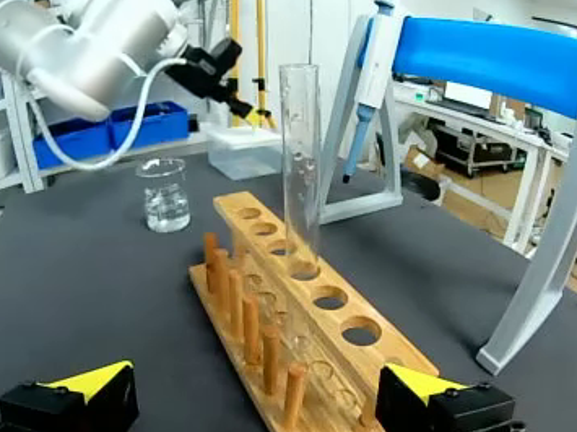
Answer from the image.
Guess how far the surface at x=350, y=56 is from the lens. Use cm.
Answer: 37.7 centimetres
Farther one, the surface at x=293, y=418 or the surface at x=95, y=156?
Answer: the surface at x=95, y=156
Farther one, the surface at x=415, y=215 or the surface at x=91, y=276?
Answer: the surface at x=415, y=215
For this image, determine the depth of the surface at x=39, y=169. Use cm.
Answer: 143.9 centimetres
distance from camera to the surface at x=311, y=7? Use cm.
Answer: 231.8 centimetres
